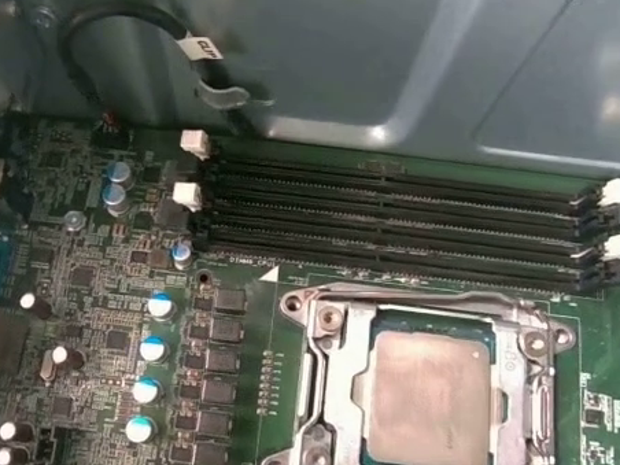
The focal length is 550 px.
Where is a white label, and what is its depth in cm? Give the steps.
Pixel: (196, 47)
Endpoints: (182, 48), (216, 46)
Size in the image = √((216 − 182)² + (48 − 46)²) = 34 px
Real size ≈ 1.1 cm
Depth = focal length × real size / size in the image = 550 × 1.1 / 34 = 17.8 cm
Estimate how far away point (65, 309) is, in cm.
18.9
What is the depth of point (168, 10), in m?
0.154
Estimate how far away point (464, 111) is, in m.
0.178
